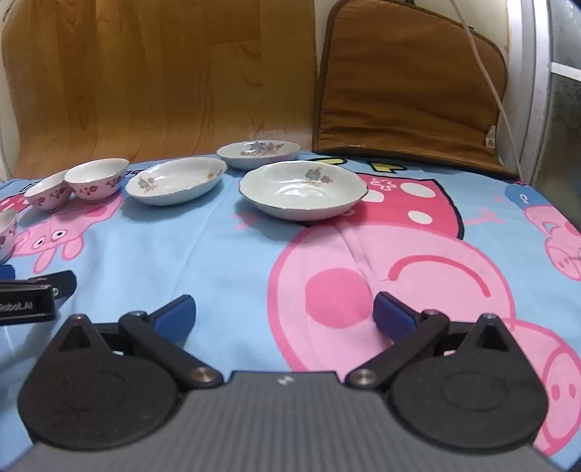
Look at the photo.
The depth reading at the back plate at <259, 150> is 405 mm.
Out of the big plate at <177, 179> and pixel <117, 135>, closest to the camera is the big plate at <177, 179>.
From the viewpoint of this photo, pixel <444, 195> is 268 mm away.
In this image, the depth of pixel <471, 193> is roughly 275 mm.
